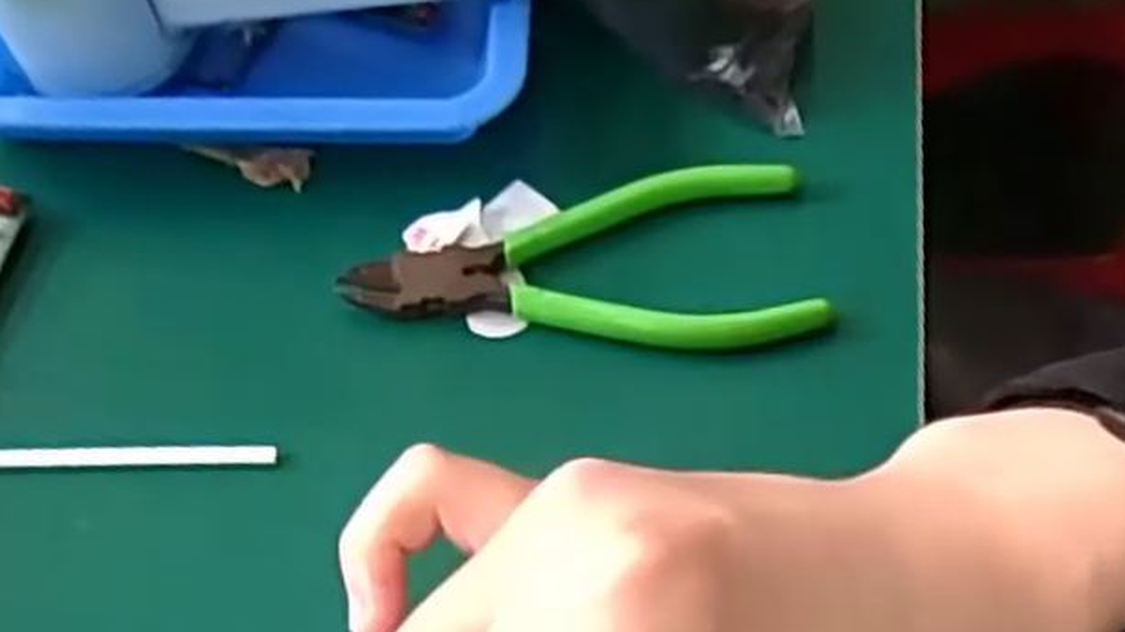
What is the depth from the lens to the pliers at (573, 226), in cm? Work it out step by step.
Opposite edges: (338, 286), (799, 192)
Actual size parallel to the image plane ≈ 12.7 cm
Apparent size = √((799 − 338)² + (286 − 192)²) = 470 px
Focal length ≈ 1330 px
Depth = focal length × actual size / apparent size = 1330 × 12.7 / 470 = 35.9 cm
